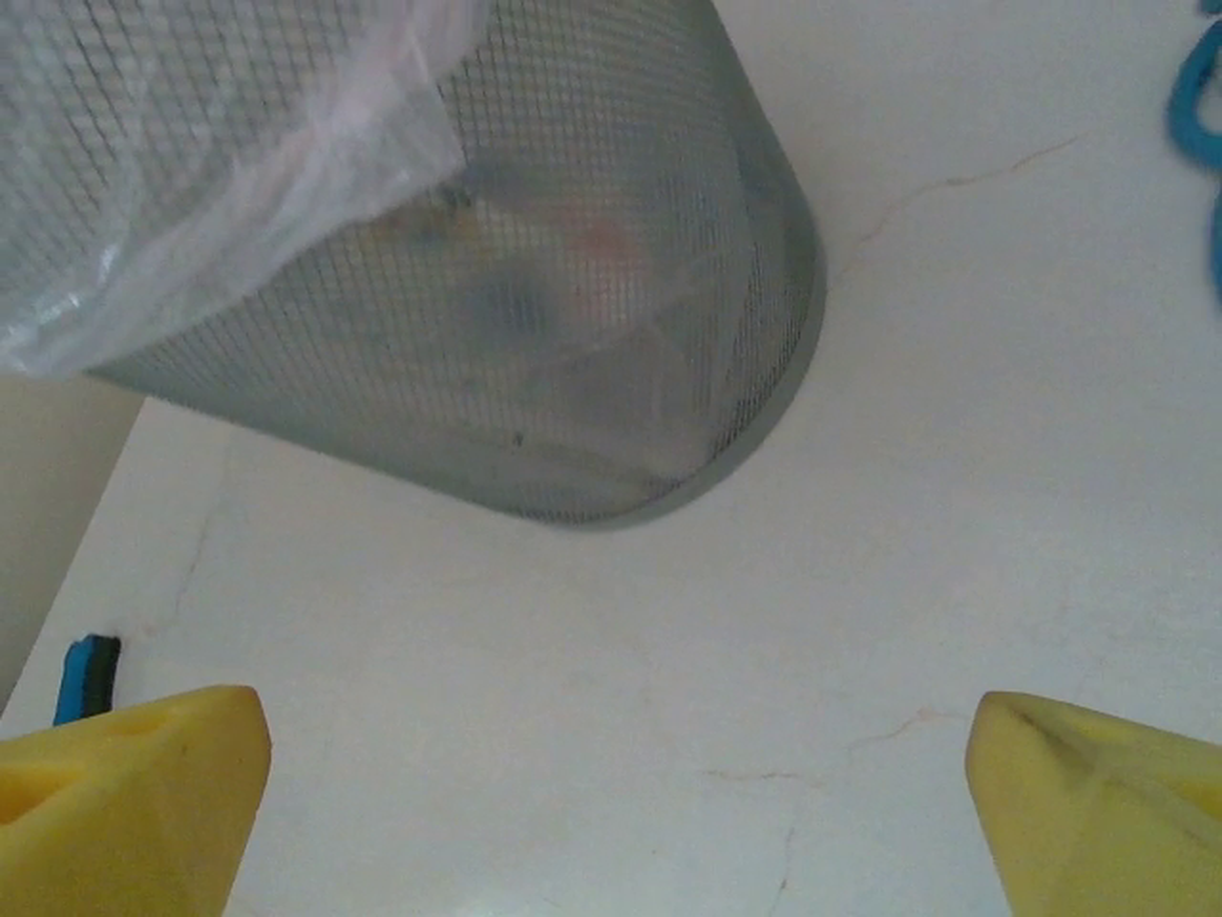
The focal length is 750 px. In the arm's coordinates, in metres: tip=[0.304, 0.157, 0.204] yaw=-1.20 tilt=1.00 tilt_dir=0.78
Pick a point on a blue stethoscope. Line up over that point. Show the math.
Blue stethoscope: at (1190, 85)
Where the gripper would land: (928, 767)
Error right in the picture ≈ 0.125 m
Error up in the picture ≈ 0.221 m
Picture right, in the arm's axes = (cos(yaw), sin(yaw)) = (cos(-1.20), sin(-1.20)) = (0.362, -0.932)
Picture up, in the arm's axes = (-sin(yaw), cos(yaw)) = (0.932, 0.362)
Move = error right × picture right + error up × picture up = 0.125 × (0.362, -0.932) + 0.221 × (0.932, 0.362) = (0.251, -0.036) m
New position = tip + move = (0.304, 0.157) + (0.251, -0.036) = (0.555, 0.121) m
Distance to move = √(0.251² + (-0.036)²) = 0.254 m
Lined up before the move (within 0.02 m)? 0.254 ≥ 0.02, so no
